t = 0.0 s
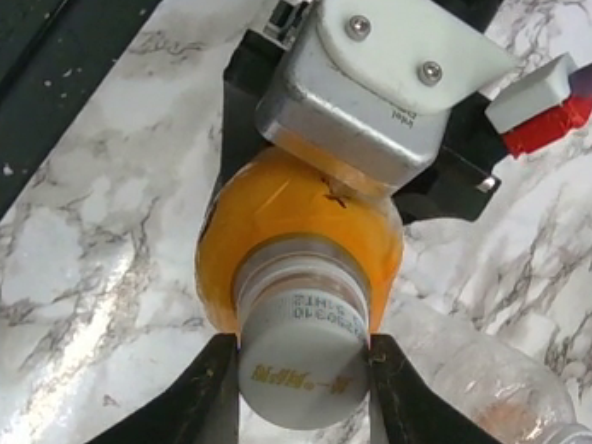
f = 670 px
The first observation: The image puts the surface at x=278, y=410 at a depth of 14.6 cm.
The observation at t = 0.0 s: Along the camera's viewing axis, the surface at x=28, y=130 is 37.5 cm out.
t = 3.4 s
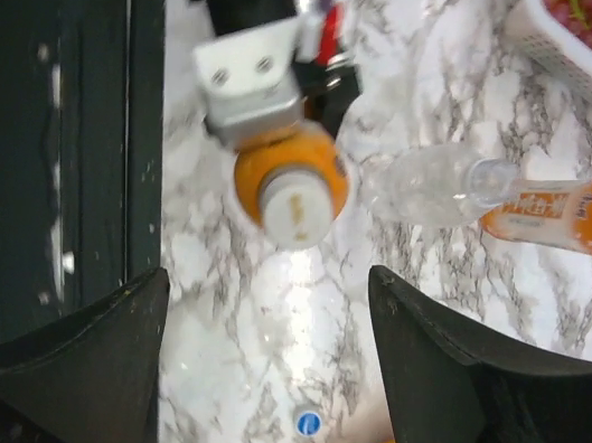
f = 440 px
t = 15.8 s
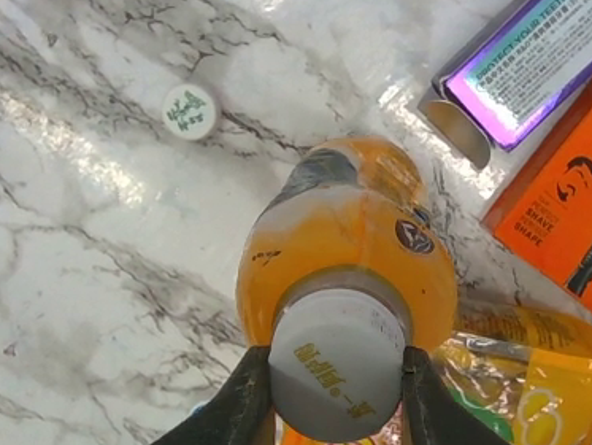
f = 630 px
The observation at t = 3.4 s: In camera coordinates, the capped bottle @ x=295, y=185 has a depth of 18.0 cm.
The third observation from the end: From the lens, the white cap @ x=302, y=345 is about 13.8 cm away.
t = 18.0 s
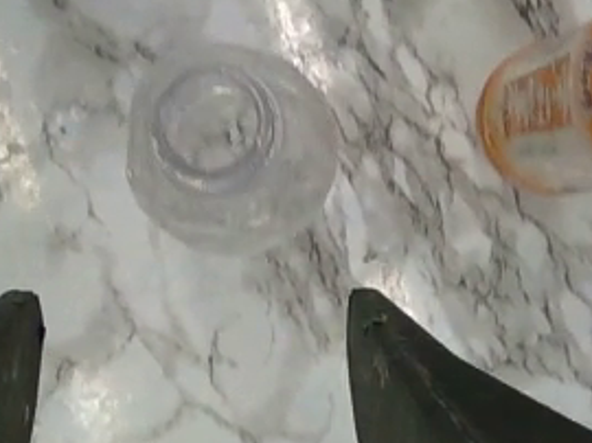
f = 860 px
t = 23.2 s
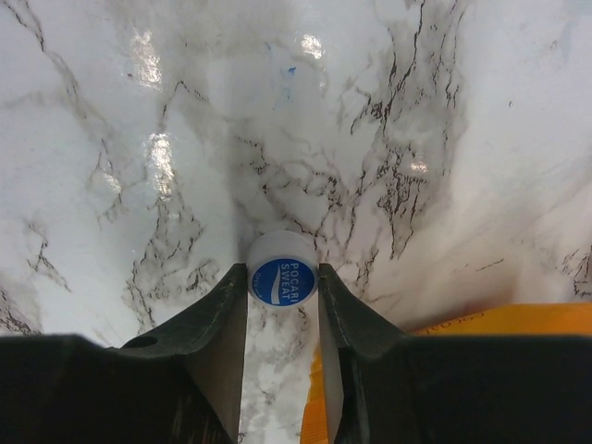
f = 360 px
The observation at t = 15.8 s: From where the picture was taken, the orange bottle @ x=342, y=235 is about 16.2 cm away.
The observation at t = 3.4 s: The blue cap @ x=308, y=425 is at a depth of 47.7 cm.
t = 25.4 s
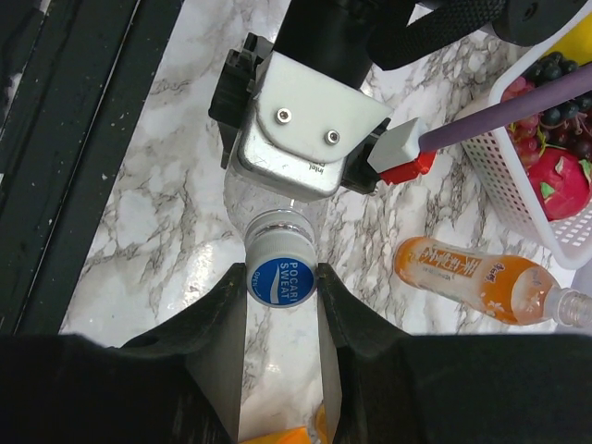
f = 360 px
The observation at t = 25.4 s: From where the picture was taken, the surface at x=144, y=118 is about 35.9 cm away.
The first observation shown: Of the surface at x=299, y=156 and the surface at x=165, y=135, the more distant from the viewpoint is the surface at x=165, y=135.
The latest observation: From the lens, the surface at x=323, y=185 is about 13.9 cm away.
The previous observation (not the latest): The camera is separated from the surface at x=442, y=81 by 12.4 cm.
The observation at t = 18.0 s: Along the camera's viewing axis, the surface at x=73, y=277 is 39.7 cm out.
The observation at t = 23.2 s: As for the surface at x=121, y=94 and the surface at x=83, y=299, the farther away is the surface at x=83, y=299.
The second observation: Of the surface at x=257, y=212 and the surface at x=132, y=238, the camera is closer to the surface at x=257, y=212.
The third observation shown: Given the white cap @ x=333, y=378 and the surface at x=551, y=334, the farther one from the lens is the surface at x=551, y=334.
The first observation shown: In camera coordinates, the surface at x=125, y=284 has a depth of 39.9 cm.
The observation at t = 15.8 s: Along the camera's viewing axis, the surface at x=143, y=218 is 36.9 cm out.
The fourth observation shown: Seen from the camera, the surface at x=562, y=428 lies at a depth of 8.9 cm.
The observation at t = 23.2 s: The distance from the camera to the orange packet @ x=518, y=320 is 14.8 cm.
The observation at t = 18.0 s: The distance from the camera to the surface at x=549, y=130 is 28.7 cm.
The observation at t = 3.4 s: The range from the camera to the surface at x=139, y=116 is 43.6 cm.
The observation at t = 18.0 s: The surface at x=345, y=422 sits 40.1 cm from the camera.
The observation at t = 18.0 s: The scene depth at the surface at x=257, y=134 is 19.3 cm.
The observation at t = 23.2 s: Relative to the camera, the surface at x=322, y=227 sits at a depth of 15.0 cm.
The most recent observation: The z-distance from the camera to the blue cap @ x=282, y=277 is 14.2 cm.
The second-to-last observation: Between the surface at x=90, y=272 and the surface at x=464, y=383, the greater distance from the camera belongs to the surface at x=90, y=272.
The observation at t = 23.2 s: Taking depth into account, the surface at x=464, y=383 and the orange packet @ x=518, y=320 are 14.1 cm apart.
